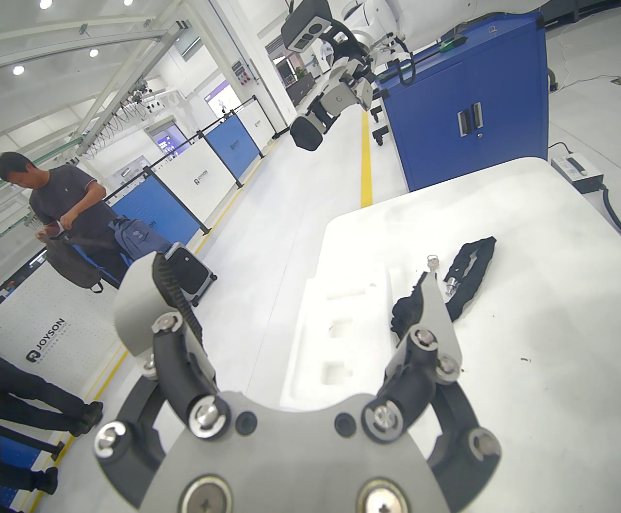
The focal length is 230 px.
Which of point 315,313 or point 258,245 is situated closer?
point 315,313

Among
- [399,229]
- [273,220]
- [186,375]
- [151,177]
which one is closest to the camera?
[186,375]

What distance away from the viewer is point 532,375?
287 mm

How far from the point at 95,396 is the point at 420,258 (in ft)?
9.555

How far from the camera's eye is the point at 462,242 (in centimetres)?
49.7

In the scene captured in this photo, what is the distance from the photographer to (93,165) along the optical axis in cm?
496.8

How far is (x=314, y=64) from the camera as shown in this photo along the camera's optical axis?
231.01 inches

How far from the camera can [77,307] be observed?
2.090 metres

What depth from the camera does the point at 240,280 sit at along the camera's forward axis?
2.153 meters

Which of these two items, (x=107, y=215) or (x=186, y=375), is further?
(x=107, y=215)

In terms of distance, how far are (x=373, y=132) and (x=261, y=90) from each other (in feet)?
14.276

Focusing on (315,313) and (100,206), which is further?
(100,206)

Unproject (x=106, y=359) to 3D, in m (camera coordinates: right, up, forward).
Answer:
(-1.932, -1.006, 2.250)

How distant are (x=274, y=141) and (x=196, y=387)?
22.735ft

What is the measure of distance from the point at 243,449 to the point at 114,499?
81.64 inches

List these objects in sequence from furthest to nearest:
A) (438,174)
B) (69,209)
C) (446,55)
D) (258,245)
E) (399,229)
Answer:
1. (258,245)
2. (69,209)
3. (438,174)
4. (446,55)
5. (399,229)

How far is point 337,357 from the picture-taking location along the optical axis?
0.426 meters

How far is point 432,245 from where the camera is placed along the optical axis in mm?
534

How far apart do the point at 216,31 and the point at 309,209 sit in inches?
207.05

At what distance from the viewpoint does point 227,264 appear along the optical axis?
99.08 inches

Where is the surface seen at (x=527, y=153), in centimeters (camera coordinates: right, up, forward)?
(107.7, 50.1, 100.5)

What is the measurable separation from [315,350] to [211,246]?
3.008m

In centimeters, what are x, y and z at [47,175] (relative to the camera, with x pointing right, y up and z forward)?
(-171.2, 58.6, 145.9)
